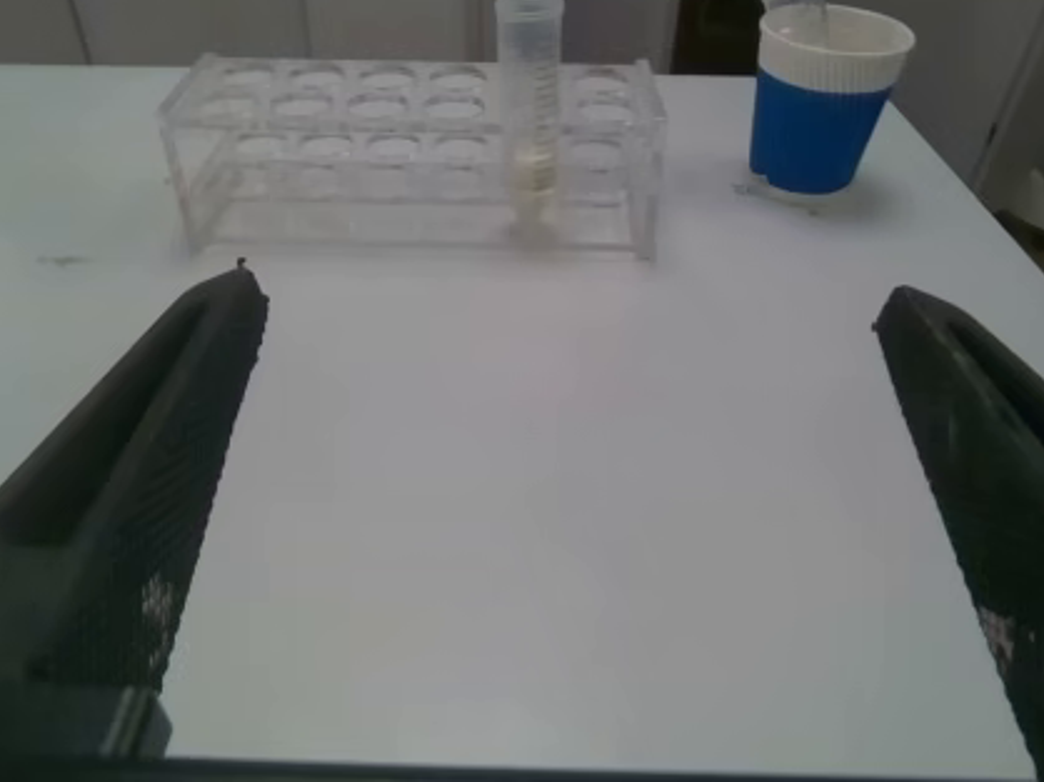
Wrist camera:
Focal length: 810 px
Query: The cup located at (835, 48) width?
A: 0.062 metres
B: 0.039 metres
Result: A
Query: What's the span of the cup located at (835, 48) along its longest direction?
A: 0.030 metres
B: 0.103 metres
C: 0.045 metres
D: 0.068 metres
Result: B
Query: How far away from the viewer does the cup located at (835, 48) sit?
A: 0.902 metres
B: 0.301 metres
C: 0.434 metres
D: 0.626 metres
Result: C
